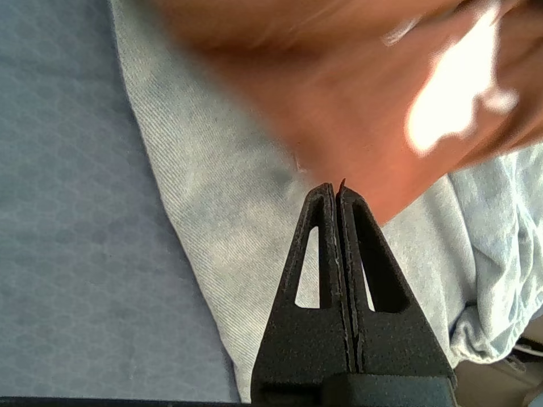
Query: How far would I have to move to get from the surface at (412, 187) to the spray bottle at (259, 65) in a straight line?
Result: There isn't a spray bottle in this view.
